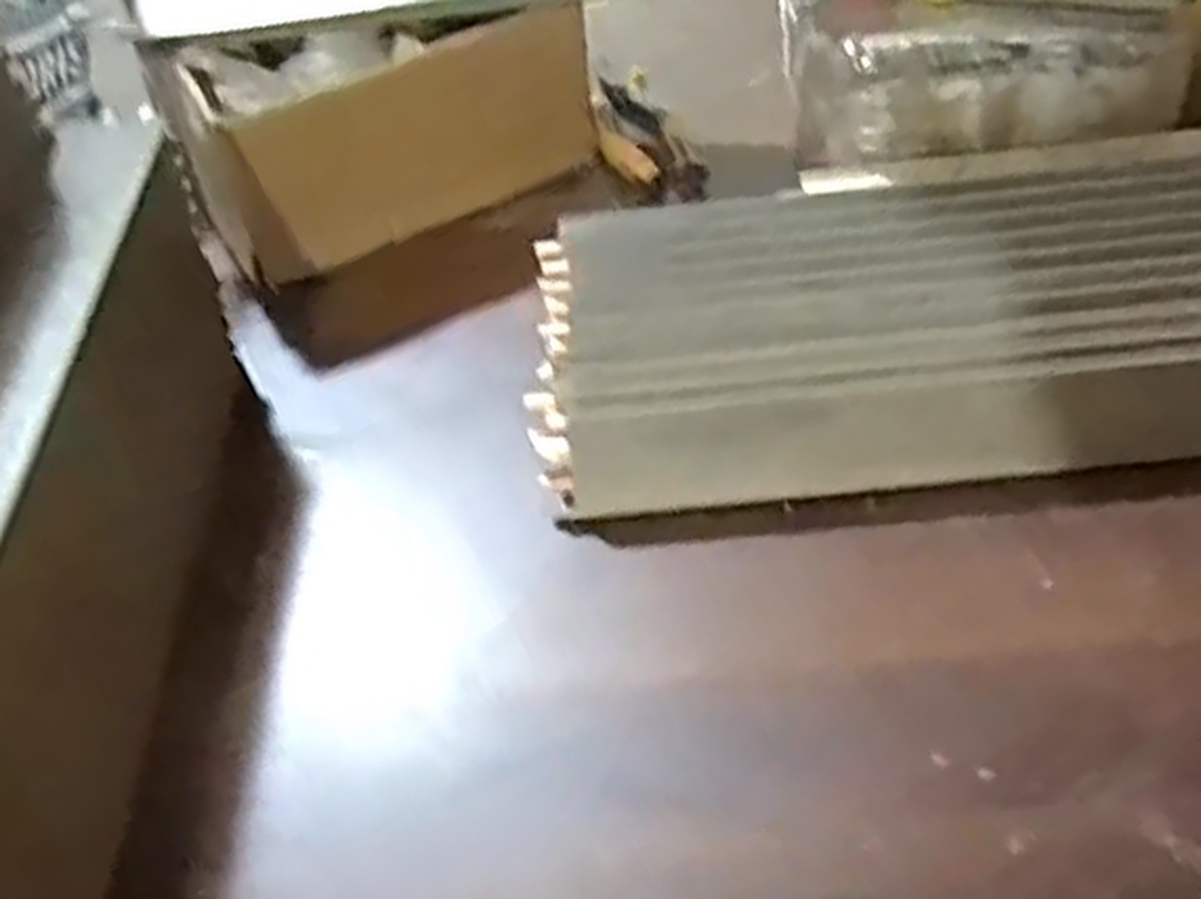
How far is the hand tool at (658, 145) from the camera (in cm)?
88.5
